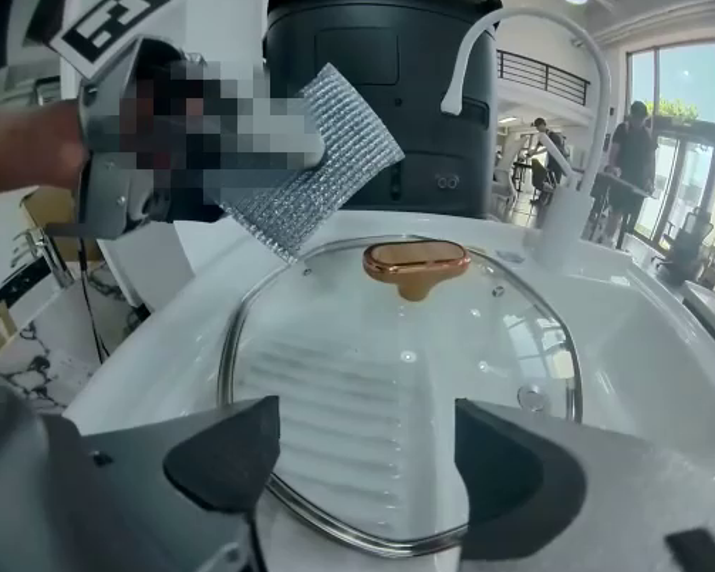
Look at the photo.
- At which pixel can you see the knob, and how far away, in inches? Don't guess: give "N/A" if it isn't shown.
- [417, 265], 5 inches
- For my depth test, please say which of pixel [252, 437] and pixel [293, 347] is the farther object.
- Pixel [293, 347].
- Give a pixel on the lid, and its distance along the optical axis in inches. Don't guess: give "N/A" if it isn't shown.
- [390, 367], 7 inches
